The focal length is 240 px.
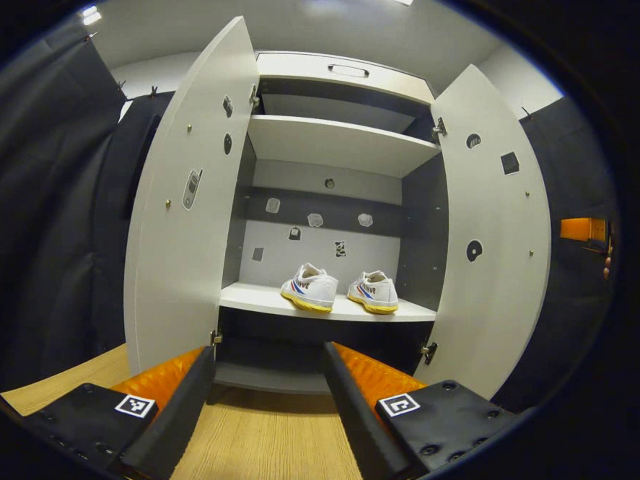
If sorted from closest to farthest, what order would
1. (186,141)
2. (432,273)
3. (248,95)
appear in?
(186,141) → (248,95) → (432,273)

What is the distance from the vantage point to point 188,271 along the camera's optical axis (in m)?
0.262

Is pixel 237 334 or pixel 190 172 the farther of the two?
pixel 237 334

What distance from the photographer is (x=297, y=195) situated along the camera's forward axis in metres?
0.691

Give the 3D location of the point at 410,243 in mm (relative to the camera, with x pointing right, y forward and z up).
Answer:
(290, 695, -11)

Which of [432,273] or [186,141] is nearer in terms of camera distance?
[186,141]

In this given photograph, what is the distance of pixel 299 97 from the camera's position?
0.560 meters

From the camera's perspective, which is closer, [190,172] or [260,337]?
[190,172]

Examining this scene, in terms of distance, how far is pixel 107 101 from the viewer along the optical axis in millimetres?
562

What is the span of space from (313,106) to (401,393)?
0.751m

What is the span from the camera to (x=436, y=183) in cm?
57.8

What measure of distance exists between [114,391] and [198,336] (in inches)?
12.03

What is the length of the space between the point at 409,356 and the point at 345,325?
27.4cm

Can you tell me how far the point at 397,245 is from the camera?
76.2 cm

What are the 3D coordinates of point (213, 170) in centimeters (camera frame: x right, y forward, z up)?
(-15.3, 30.4, 12.0)

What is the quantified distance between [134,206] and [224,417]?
588mm

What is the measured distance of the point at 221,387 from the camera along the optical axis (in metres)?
0.501

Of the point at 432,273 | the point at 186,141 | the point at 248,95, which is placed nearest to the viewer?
the point at 186,141

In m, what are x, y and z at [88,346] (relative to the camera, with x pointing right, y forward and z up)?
(-0.988, 0.520, -0.558)

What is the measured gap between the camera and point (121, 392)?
51 mm

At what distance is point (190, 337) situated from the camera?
0.275 m

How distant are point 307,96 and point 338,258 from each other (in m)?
0.568

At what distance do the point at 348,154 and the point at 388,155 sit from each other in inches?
4.65
